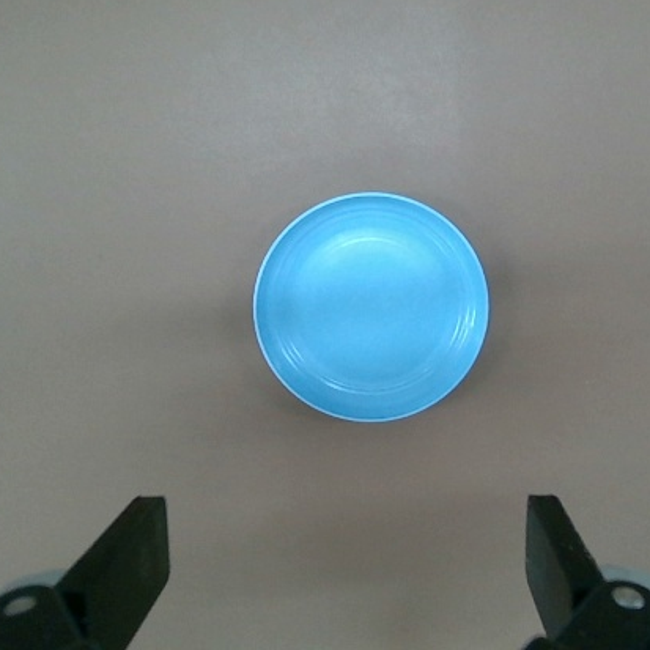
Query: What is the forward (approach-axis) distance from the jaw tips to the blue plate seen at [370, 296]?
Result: 36.9cm
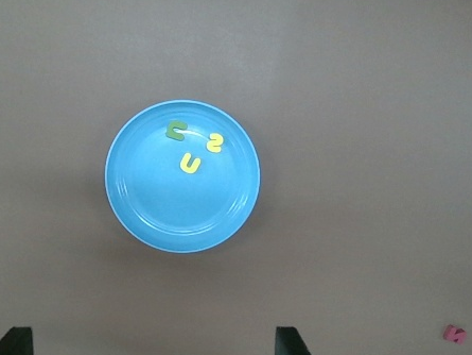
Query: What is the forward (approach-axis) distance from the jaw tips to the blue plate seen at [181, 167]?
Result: 38.2cm
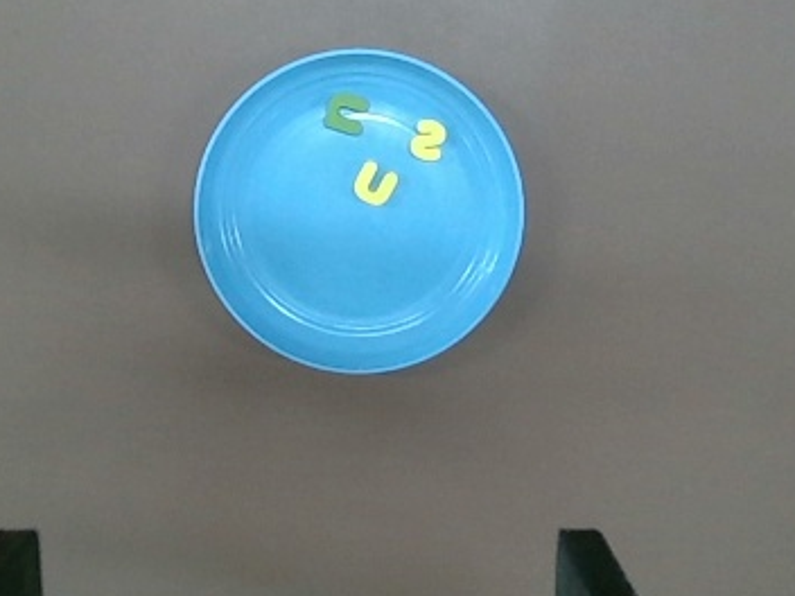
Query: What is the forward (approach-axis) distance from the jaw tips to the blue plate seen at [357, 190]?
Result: 38.2cm
